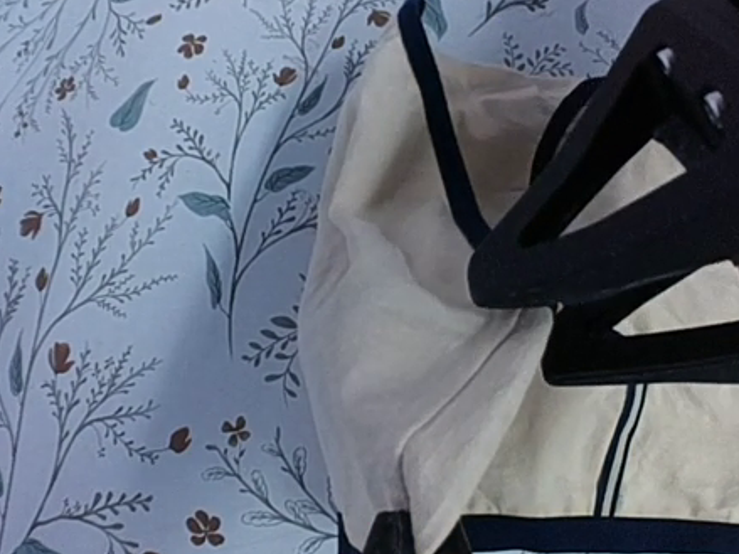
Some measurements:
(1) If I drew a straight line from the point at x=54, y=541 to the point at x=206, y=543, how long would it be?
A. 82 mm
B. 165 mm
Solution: A.
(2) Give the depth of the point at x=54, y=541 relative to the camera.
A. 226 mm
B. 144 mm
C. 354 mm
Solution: A.
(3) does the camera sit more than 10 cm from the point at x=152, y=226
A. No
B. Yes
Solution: B.
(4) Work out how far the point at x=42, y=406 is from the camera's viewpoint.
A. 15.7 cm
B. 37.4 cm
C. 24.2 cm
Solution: C.
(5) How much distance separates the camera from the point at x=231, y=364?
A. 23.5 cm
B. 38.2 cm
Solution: A.
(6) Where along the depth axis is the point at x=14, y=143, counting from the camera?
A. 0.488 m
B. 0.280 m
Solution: B.
